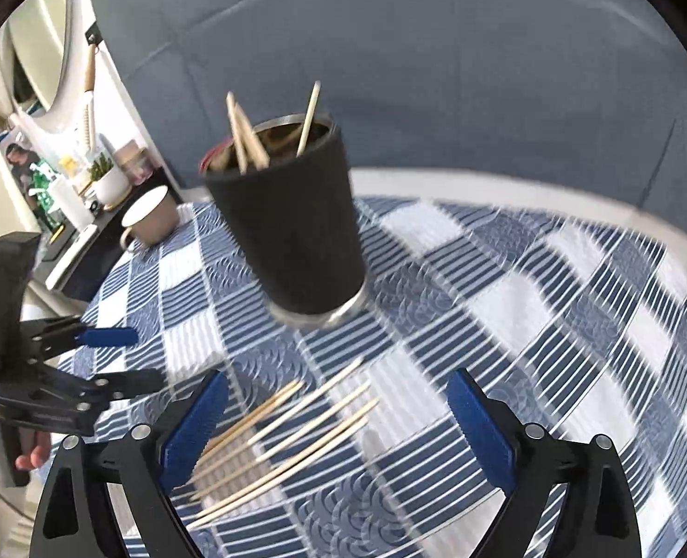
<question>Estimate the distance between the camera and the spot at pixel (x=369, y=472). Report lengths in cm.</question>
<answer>17.6 centimetres.</answer>
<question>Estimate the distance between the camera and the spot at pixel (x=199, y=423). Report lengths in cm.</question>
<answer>7.9 centimetres.</answer>
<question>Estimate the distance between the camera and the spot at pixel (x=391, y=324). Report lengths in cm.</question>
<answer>25.5 centimetres.</answer>
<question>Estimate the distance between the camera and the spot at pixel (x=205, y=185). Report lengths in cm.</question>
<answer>16.9 centimetres.</answer>
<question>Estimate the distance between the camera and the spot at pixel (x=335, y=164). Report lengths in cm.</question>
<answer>17.6 centimetres.</answer>
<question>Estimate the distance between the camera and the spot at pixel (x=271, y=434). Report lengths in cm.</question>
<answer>20.5 centimetres.</answer>
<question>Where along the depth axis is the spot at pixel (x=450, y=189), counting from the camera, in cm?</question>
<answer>37.9 centimetres.</answer>
